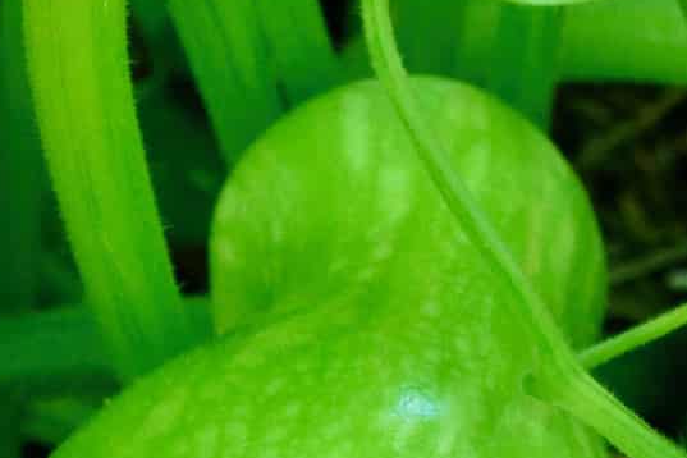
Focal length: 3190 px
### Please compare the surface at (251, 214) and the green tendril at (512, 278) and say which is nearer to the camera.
green tendril at (512, 278)

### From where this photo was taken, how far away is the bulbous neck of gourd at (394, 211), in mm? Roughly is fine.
487

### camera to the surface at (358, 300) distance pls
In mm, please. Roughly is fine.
474

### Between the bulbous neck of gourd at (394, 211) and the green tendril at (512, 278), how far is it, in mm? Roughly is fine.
52

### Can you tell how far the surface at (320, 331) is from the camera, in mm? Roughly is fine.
465

